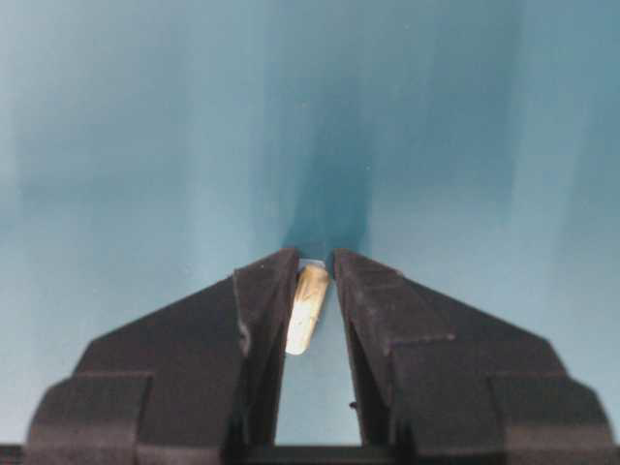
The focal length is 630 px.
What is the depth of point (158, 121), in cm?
13.8
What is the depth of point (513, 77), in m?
0.139
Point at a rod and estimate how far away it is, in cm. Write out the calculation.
Pixel: (307, 308)
Endpoints: (298, 355), (317, 261)
Apparent span = √((317 - 298)² + (355 - 261)²) = 96 px
Physical span ≈ 2.4 cm
Depth = focal length × physical span / apparent span = 630 × 2.4 / 96 = 15.8 cm
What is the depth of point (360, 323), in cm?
11.7
